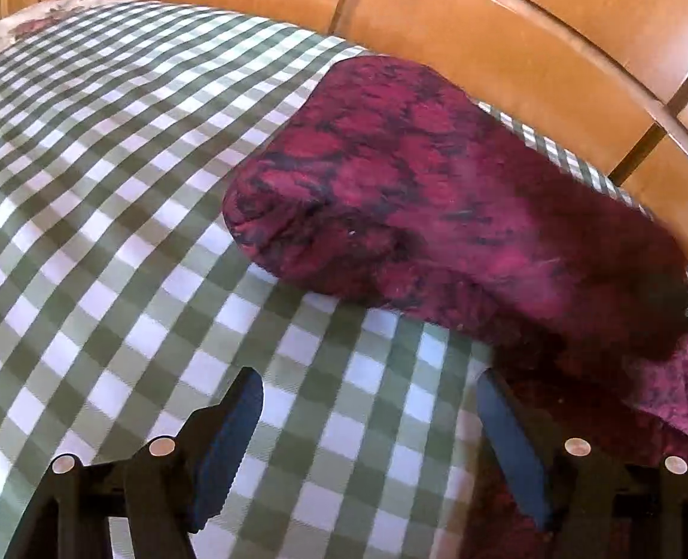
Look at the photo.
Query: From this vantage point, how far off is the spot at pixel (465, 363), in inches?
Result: ~6.7 inches
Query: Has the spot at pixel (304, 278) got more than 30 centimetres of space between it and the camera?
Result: no
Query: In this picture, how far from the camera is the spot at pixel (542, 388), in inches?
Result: ~6.5 inches
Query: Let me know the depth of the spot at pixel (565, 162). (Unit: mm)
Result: ~333 millimetres
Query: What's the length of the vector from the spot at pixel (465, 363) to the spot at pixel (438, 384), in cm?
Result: ~2.0 centimetres
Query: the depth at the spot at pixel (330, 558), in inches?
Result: ~4.1 inches
